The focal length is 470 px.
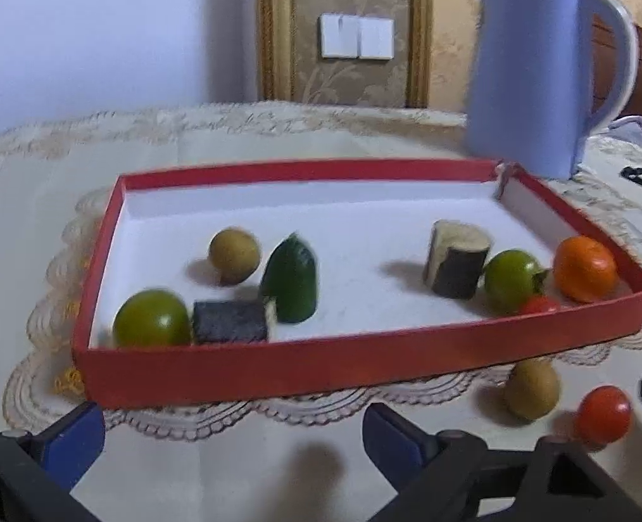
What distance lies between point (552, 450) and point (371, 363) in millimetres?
102

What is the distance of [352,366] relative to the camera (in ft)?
0.596

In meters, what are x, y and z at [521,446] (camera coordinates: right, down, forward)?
(0.086, 0.073, 0.172)

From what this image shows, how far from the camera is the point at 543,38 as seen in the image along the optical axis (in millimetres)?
420

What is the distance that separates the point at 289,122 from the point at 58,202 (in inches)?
12.33

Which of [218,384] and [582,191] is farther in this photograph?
[582,191]

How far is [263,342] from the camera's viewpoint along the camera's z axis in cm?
16.5

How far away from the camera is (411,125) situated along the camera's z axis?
0.612 metres

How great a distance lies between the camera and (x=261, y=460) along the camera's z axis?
0.519ft

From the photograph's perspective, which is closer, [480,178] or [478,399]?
[478,399]

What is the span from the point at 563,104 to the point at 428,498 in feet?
1.631

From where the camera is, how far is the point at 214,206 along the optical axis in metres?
0.322

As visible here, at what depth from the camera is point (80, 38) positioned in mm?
747

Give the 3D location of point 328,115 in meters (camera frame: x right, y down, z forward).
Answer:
(0.015, -0.196, 0.620)

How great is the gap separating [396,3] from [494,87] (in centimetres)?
55.5

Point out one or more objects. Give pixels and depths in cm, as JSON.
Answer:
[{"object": "red tomato", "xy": [603, 413], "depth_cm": 16.5}, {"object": "brown longan", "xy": [233, 255], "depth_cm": 23.9}, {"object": "red tray", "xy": [311, 366], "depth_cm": 17.6}]

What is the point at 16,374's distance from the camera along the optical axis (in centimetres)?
17.7

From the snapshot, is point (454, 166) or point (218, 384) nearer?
point (218, 384)
